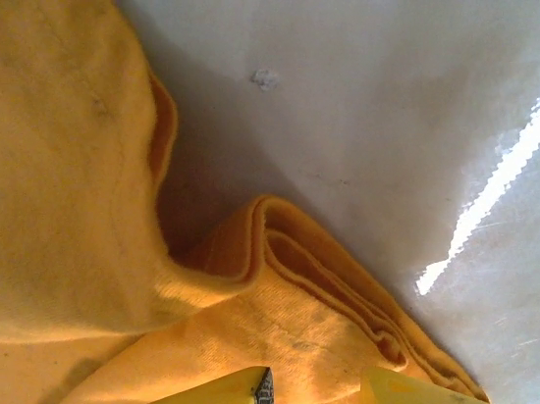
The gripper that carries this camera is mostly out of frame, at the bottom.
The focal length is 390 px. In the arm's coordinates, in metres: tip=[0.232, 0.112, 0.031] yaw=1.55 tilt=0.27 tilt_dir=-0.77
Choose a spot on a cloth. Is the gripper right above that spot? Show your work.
Cloth: at (268, 293)
Going straight down, the gripper lands at: (323, 347)
Gap right in the picture ≈ -0.013 m
Gap up in the picture ≈ 0.017 m
Picture right, in the arm's axes = (cos(yaw), sin(yaw)) = (cos(1.55), sin(1.55)) = (0.021, 1.000)
Picture up, in the arm's axes = (-sin(yaw), cos(yaw)) = (-1.000, 0.021)
Move = gap right × picture right + gap up × picture up = -0.013 × (0.021, 1.000) + 0.017 × (-1.000, 0.021) = (-0.017, -0.013) m
Target = tip + move = (0.232, 0.112) + (-0.017, -0.013) = (0.215, 0.099) m
Length of the move = √((-0.017)² + (-0.013)²) = 0.021 m
Lined up (within 0.02 m)? 0.021 ≥ 0.02, so no
